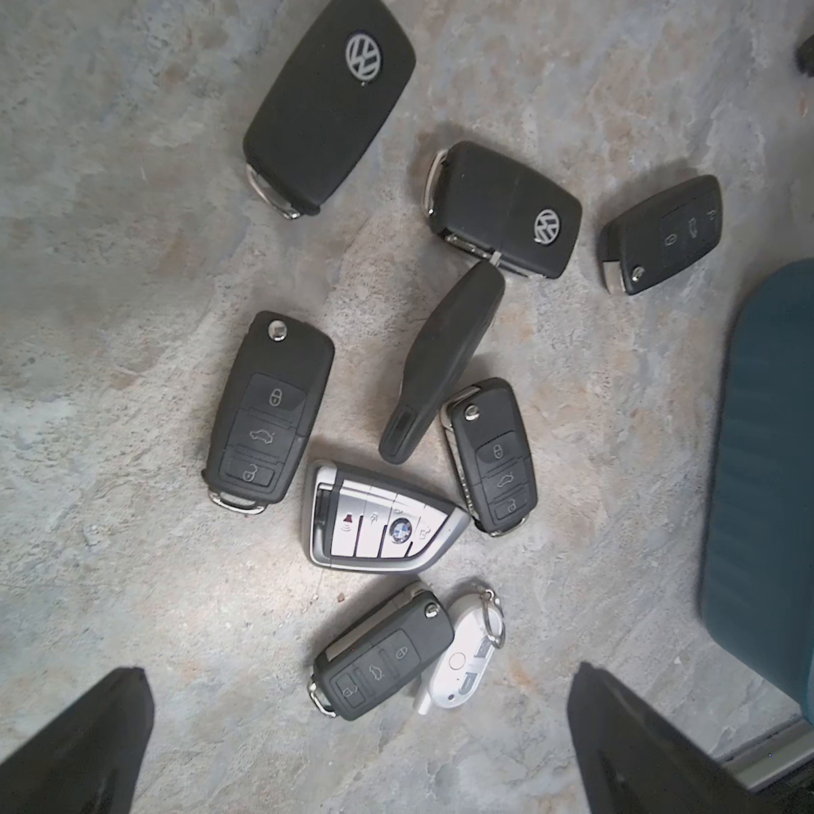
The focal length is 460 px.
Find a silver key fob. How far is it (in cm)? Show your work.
Pixel: (381, 527)
Edges: (370, 571), (393, 479)
Size in the image = sqrt((393 - 370)^2 + (571 - 479)^2) = 95 px
Actual size: about 3.8 cm
Depth = focal length * actual size / size in the image = 460 * 3.8 / 95 = 18.4 cm
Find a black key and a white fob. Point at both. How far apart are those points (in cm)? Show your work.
Black key: pixel (666, 233), depth: about 19.8 cm
White fob: pixel (449, 682), depth: about 21.7 cm
Gap across the image: about 21.4 cm
Depth gap = 21.7 - 19.8 = 1.9 cm
Total distance = sqrt(gap across the image^2 + depth gap^2) = sqrt(21.4^2 + 1.9^2) = 21.5 cm
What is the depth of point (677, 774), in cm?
6.2
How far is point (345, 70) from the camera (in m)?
0.142
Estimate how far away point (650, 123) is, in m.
0.202
